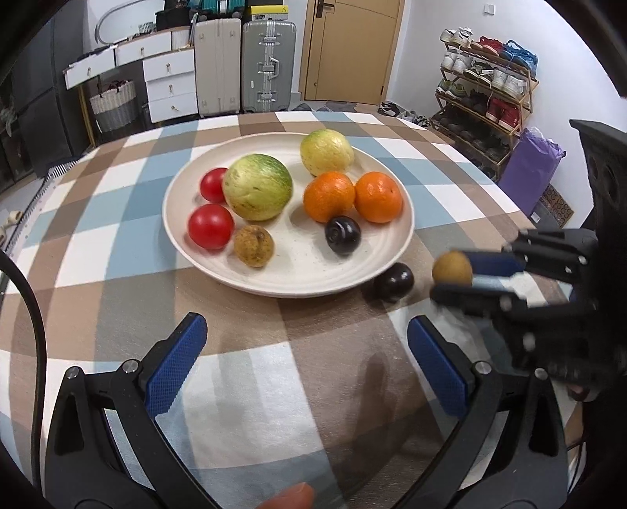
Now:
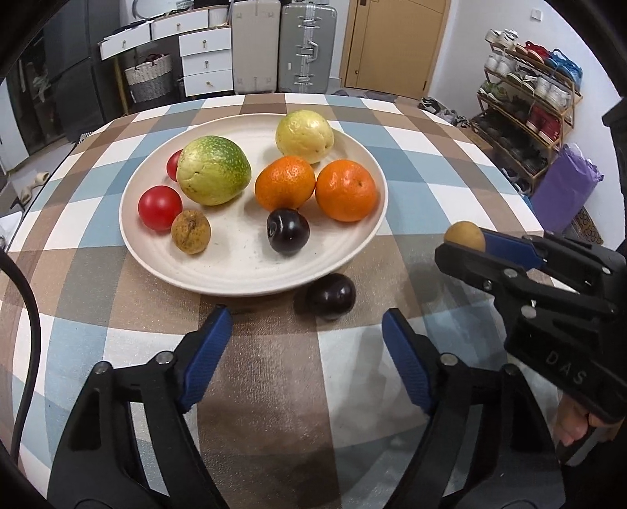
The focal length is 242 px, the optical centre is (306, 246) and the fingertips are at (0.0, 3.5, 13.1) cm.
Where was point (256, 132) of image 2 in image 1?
[274, 150]
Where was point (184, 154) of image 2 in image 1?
[237, 171]
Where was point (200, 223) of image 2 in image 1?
[266, 235]
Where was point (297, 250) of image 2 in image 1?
[353, 251]
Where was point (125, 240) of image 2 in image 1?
[186, 260]
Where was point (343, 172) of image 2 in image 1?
[377, 182]
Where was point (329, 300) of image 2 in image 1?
[396, 282]
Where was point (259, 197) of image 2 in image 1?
[311, 209]
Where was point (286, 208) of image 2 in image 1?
[339, 216]
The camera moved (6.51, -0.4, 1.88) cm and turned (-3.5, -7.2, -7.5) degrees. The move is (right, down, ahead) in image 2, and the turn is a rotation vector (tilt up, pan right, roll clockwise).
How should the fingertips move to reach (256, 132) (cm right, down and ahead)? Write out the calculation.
In image 1: (274, 150)
Lens distortion: small
With the camera's turn undone = (274, 150) rotated by (3.5, 7.2, 7.5) degrees = (318, 132)
Disparity in x = 318 - 256 = 62 px
Pixels from centre = 318 - 306 = 12 px
Depth = (focal length × move right - pixels from centre × move ahead) / disparity = (242 × 6.51 - 12 × 1.88) / 62 = (1575.42 - 22.56) / 62 = 1552.86 / 62 = 25.0 cm
Right of the camera ≈ -5.8 cm
Down from the camera ≈ -13.0 cm
Offset = (right, down, depth) - fingertips = (-5.8, -13.0, 25.0) - (0.0, 3.5, 13.1) = (-5.8, -16.5, 11.9) cm
Between the fingers? no
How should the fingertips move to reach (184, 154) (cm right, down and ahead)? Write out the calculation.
In image 1: (237, 171)
Lens distortion: too large to triangulate
Depth by eye ≈ 14.8 cm
Right of the camera ≈ -8.7 cm
Down from the camera ≈ -6.6 cm
Offset = (right, down, depth) - fingertips = (-8.7, -6.6, 14.8) - (0.0, 3.5, 13.1) = (-8.7, -10.1, 1.7) cm
Between the fingers? no
